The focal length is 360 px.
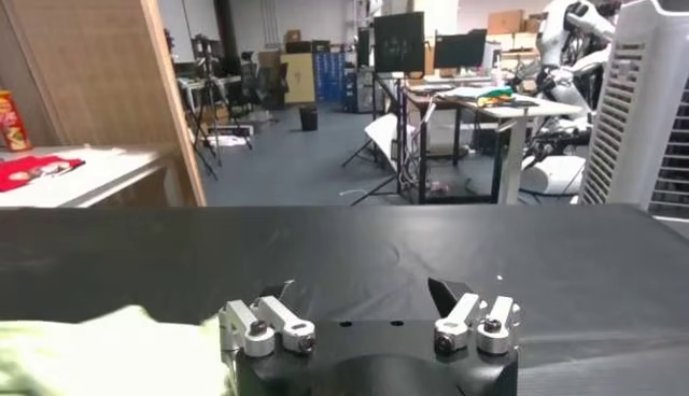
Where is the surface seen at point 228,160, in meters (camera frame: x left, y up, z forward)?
(1.345, 0.486, 4.033)

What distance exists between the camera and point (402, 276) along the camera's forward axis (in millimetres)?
441

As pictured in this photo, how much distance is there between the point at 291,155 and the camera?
4.085 meters

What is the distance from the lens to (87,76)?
1373 mm

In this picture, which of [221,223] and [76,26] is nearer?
[221,223]

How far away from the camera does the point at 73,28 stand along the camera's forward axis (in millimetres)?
1300

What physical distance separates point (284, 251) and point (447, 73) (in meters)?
4.065

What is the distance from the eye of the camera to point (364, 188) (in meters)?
2.954

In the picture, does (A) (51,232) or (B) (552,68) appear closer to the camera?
(A) (51,232)

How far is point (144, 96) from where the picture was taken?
4.702ft

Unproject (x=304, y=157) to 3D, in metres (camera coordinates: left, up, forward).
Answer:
(0.475, 0.512, 3.958)

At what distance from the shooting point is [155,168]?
3.815 feet

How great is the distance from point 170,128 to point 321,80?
6.260 meters

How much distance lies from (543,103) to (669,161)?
2.319 ft

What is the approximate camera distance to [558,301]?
1.257ft

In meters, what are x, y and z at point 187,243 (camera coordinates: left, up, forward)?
(0.247, -0.062, 0.549)

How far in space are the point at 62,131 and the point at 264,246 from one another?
4.674ft

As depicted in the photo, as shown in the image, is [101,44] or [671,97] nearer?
[671,97]

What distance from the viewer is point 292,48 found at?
706.8 centimetres

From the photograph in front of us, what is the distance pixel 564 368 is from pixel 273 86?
24.855 ft

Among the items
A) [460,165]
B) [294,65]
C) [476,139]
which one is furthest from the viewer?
[294,65]

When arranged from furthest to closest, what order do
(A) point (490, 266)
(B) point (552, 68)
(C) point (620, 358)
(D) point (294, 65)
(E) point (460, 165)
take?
(D) point (294, 65)
(E) point (460, 165)
(B) point (552, 68)
(A) point (490, 266)
(C) point (620, 358)

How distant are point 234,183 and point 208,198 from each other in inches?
14.58
